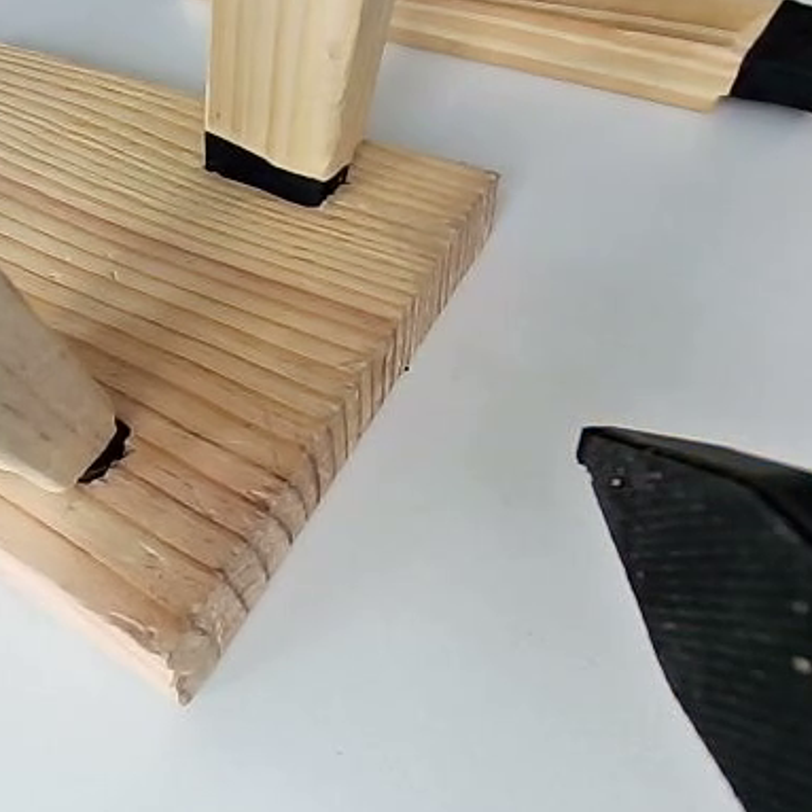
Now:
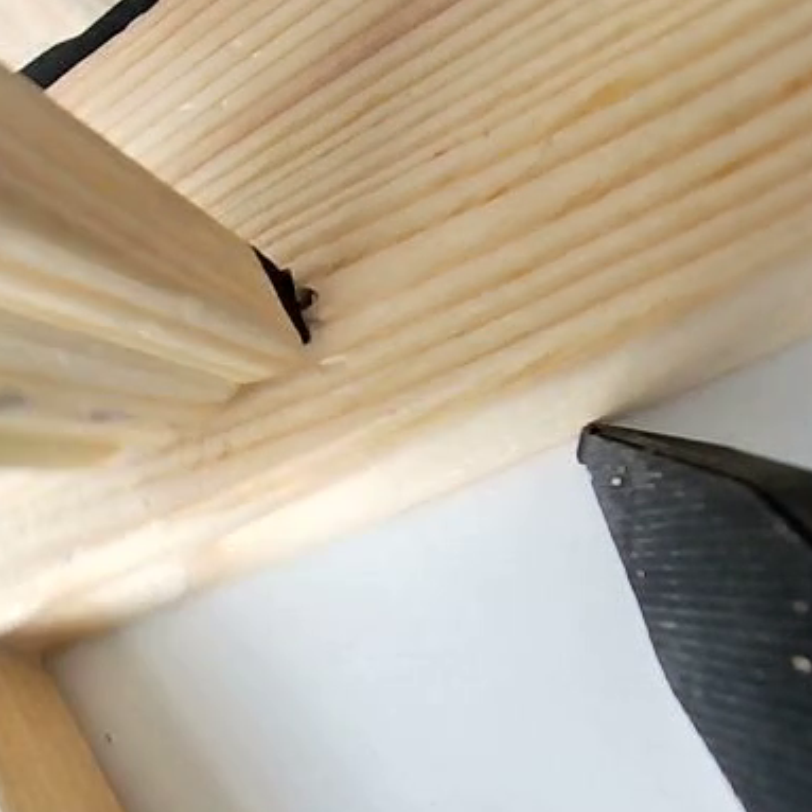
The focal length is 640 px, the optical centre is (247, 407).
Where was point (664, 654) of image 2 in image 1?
on the gripper
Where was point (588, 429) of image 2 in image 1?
on the gripper
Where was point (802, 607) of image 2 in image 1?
on the gripper
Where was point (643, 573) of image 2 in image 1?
on the gripper
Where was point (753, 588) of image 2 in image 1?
on the gripper
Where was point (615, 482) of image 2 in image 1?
on the gripper
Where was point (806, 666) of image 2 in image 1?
on the gripper
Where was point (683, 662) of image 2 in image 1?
on the gripper
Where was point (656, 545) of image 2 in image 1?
on the gripper
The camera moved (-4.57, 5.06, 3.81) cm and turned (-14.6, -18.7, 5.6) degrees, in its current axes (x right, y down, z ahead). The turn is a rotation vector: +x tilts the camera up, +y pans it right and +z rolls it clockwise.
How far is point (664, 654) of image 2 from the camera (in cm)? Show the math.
In image 1: it moves with the camera, so can't triangulate
Depth ~ 7.7 cm
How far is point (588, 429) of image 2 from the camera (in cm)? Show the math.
In image 1: it moves with the camera, so can't triangulate
Depth ~ 9.8 cm
